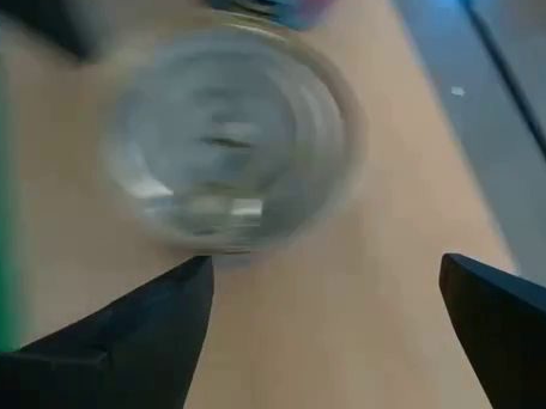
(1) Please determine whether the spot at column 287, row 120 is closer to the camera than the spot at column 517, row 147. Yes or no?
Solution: Yes
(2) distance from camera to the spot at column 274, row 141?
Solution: Approx. 18.1 centimetres
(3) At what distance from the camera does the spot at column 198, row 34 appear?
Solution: Approx. 17.4 centimetres
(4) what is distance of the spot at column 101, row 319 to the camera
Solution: Approx. 7.1 centimetres
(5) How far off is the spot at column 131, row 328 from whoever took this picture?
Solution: Approx. 6.7 centimetres
